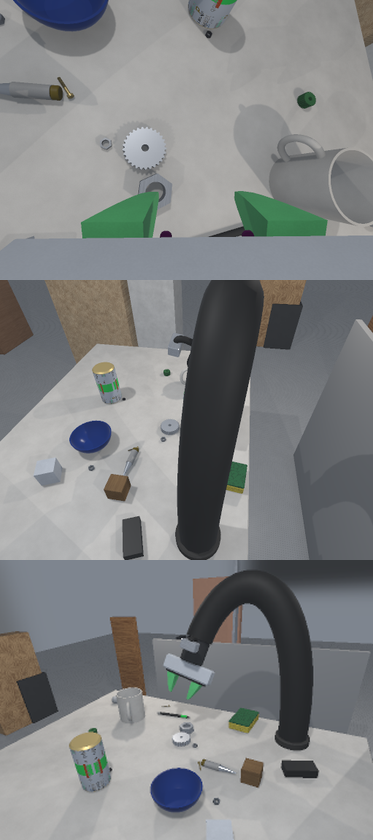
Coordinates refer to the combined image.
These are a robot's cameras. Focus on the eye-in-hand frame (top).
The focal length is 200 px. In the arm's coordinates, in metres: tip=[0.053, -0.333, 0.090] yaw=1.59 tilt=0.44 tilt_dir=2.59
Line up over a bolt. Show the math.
Bolt: at (66, 88)
Spot straight below the gripper: (170, 187)
Gap right in the picture ~ -0.129 m
Gap up in the picture ~ 0.120 m
Picture right, in the arm's axes = (cos(yaw), sin(yaw)) = (cos(1.59), sin(1.59)) = (-0.019, 1.000)
Picture up, in the arm's axes = (-sin(yaw), cos(yaw)) = (-1.000, -0.019)
Move = gap right * picture right + gap up * picture up = -0.129 * (-0.019, 1.000) + 0.120 * (-1.000, -0.019) = (-0.118, -0.131) m
Goal = tip + move = (0.053, -0.333) + (-0.118, -0.131) = (-0.065, -0.464) m
Distance to move = sqrt((-0.118)**2 + (-0.131)**2) = 0.176 m
Lined up to begin with (within 0.02 m)? 0.176 >= 0.02, so no
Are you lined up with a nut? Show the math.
Nut: at (165, 191)
Spot straight below the gripper: (170, 187)
Gap right in the picture ~ -0.005 m
Gap up in the picture ~ -0.005 m
Picture right, in the arm's axes = (cos(yaw), sin(yaw)) = (cos(1.59), sin(1.59)) = (-0.019, 1.000)
Picture up, in the arm's axes = (-sin(yaw), cos(yaw)) = (-1.000, -0.019)
Move = gap right * picture right + gap up * picture up = -0.005 * (-0.019, 1.000) + (-0.005) * (-1.000, -0.019) = (0.005, -0.005) m
Goal = tip + move = (0.053, -0.333) + (0.005, -0.005) = (0.058, -0.338) m
Distance to move = sqrt(0.005**2 + (-0.005)**2) = 0.007 m
Lined up (within 0.02 m)? 0.007 < 0.02, so yes
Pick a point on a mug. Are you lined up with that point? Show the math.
Mug: at (313, 181)
Spot straight below the gripper: (170, 187)
Gap right in the picture ~ 0.157 m
Gap up in the picture ~ 0.007 m
Picture right, in the arm's axes = (cos(yaw), sin(yaw)) = (cos(1.59), sin(1.59)) = (-0.019, 1.000)
Picture up, in the arm's axes = (-sin(yaw), cos(yaw)) = (-1.000, -0.019)
Move = gap right * picture right + gap up * picture up = 0.157 * (-0.019, 1.000) + 0.007 * (-1.000, -0.019) = (-0.010, 0.157) m
Goal = tip + move = (0.053, -0.333) + (-0.010, 0.157) = (0.043, -0.176) m
Distance to move = sqrt((-0.010)**2 + 0.157**2) = 0.157 m
Lined up (within 0.02 m)? 0.157 >= 0.02, so no
